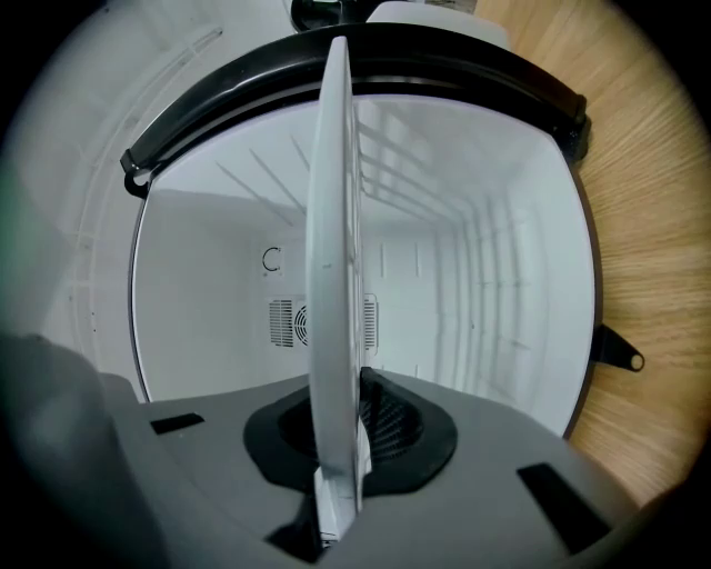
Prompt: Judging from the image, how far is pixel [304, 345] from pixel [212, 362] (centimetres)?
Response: roughly 14.7 cm

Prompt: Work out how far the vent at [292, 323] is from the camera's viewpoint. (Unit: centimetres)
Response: roughly 27.9 cm

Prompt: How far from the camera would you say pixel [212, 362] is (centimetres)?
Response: roughly 18.1 cm

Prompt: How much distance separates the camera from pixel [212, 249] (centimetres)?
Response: roughly 19.5 cm

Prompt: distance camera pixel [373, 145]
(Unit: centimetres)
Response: roughly 11.4 cm

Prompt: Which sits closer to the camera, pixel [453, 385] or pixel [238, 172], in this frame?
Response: pixel [238, 172]

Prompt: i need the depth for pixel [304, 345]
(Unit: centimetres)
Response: roughly 27.5 cm

